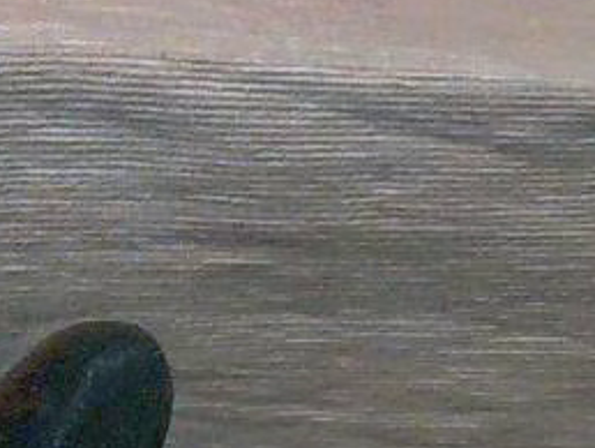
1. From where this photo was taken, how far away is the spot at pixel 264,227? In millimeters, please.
179 millimeters
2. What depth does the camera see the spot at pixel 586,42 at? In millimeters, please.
199 millimeters
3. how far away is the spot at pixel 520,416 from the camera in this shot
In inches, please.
7.9 inches
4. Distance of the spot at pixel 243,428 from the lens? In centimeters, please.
20.0 centimeters
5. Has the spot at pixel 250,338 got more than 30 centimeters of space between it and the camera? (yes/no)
No
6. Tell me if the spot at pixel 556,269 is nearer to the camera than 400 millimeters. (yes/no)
Yes
